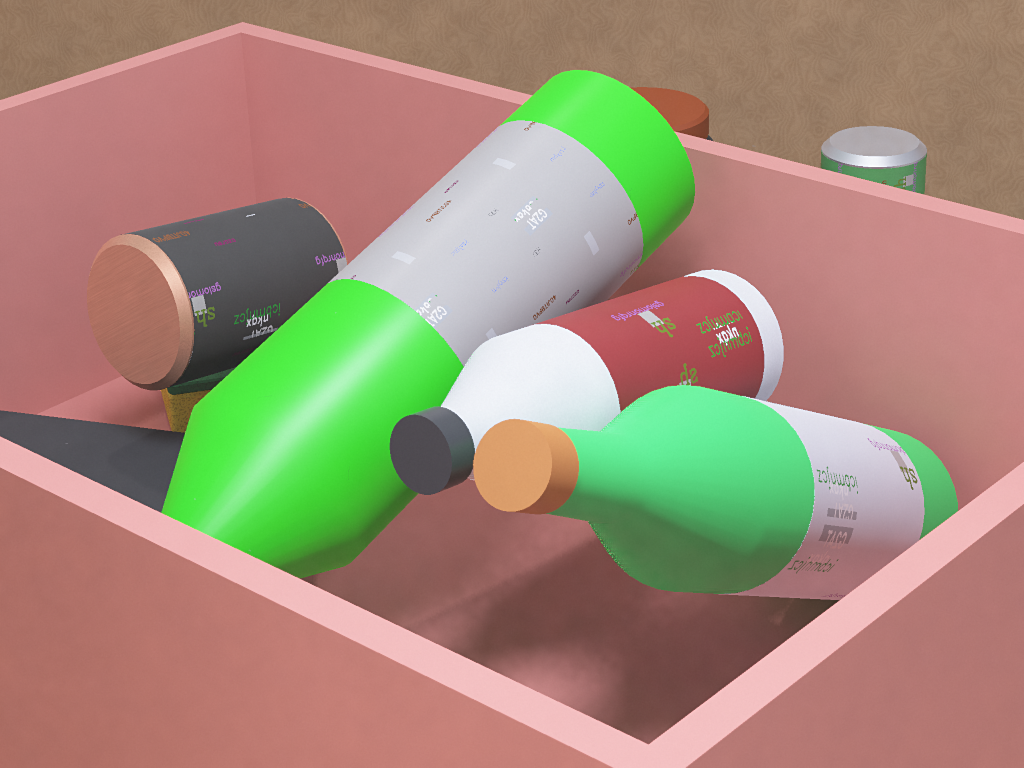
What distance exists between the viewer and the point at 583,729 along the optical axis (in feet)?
1.886

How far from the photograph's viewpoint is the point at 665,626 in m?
0.923

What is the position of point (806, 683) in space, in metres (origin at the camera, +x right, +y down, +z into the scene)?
(0.083, 0.084, 0.597)

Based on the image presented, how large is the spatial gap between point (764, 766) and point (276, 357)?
0.314m

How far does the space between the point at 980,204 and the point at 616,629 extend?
607mm

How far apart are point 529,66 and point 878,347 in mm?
588

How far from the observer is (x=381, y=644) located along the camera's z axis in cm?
61.5

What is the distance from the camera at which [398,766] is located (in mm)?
625

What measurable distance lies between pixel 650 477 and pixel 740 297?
176 mm

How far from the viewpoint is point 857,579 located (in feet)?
2.818

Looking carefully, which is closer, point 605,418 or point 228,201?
point 605,418

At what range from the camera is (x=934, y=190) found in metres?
1.424

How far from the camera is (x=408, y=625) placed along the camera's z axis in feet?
3.051

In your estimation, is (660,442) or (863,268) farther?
(863,268)

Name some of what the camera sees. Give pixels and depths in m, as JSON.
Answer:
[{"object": "bottle", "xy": [422, 319], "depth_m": 0.845}]

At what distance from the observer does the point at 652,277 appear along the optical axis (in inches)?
40.16

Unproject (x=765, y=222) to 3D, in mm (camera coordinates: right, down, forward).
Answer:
(115, -73, 962)

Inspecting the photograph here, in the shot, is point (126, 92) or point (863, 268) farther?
point (126, 92)
